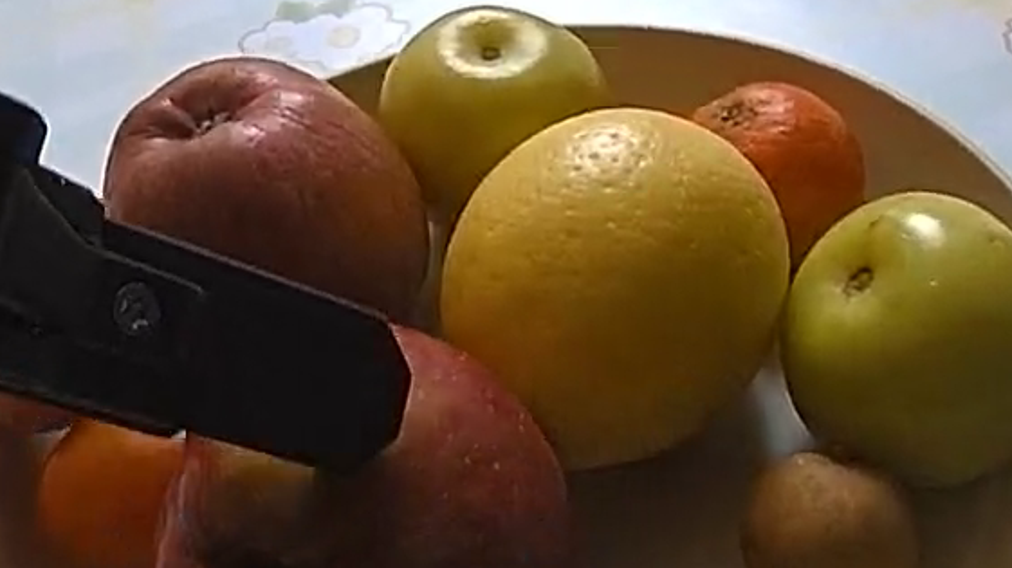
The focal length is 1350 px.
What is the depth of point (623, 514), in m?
0.229
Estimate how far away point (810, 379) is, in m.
0.205
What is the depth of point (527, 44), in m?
0.259
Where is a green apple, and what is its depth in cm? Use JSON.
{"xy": [922, 316], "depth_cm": 19.4}
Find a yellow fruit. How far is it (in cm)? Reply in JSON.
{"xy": [612, 276], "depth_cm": 19.5}
